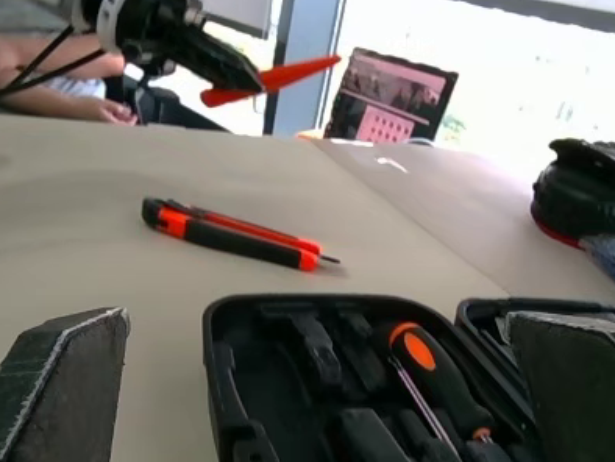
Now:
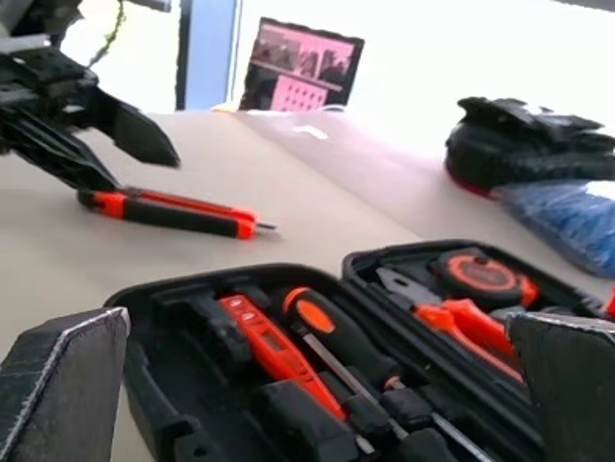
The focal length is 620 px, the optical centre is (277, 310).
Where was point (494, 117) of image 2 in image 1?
[589, 161]
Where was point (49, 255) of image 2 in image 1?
[106, 270]
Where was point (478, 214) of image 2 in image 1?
[565, 265]
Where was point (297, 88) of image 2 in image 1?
[384, 119]
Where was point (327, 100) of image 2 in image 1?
[413, 133]
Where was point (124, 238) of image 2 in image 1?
[184, 258]
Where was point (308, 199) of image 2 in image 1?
[381, 233]
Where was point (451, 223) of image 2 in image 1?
[534, 273]
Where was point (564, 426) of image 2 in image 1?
on the gripper
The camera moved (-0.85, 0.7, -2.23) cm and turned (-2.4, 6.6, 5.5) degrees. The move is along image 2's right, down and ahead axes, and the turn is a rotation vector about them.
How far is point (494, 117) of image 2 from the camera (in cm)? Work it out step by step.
In image 1: (589, 161)
Lens distortion: small
Without the rotation = (589, 161) rotated by (2.4, -6.6, -5.5) degrees = (491, 116)
Parallax in x = 491 - 494 = -3 px, too small to triangulate
Estimated depth ≈ 64.7 cm
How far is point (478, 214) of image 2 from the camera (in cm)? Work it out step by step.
In image 1: (565, 265)
Lens distortion: small
Without the rotation = (565, 265) rotated by (2.4, -6.6, -5.5) degrees = (477, 218)
Parallax in y = 218 - 214 = 4 px, too small to triangulate
Estimated depth ≈ 63.7 cm
